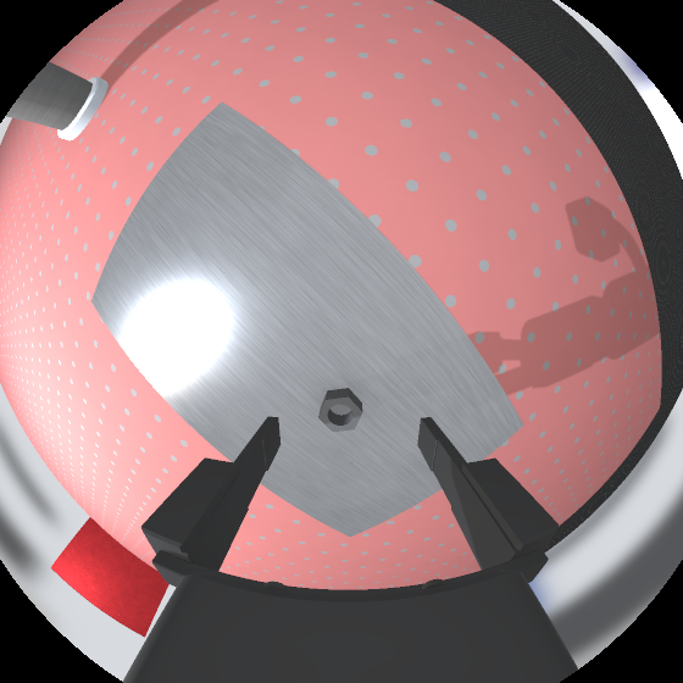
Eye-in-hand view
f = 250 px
Could you work out how far sideways the hand must move to line up with the surface at x=616, y=287? Round it. Close to 27cm right.
How far is it from the fingertips to the surface at x=366, y=547? Round it. 21cm.
how far forward along the tool axis is the surface at x=616, y=287 relative to the finger tips
Round it. About 1cm along the axis.
